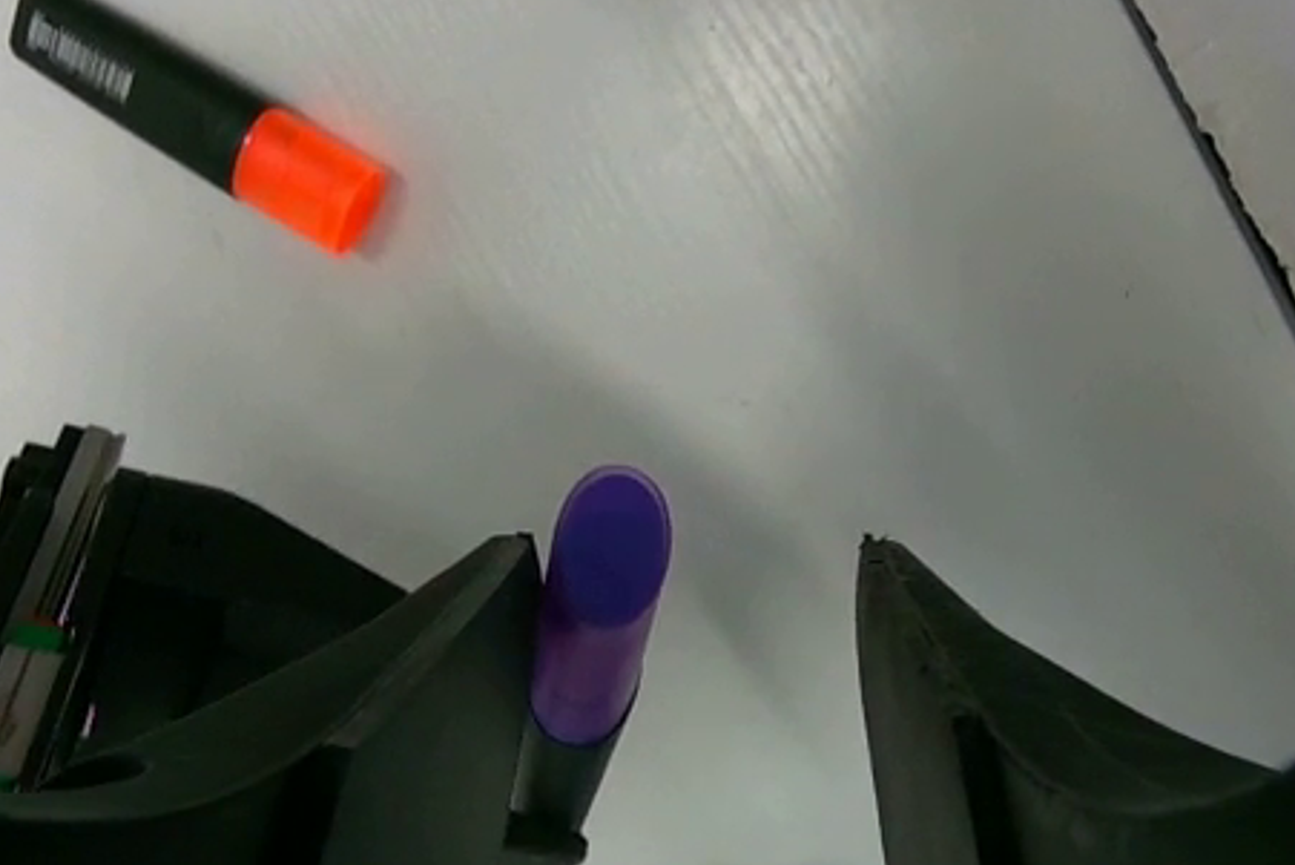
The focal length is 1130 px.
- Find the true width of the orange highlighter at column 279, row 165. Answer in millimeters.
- 26 mm
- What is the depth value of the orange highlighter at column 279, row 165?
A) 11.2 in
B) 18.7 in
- A)
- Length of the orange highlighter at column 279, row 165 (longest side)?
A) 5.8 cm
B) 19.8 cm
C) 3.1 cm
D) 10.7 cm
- D)
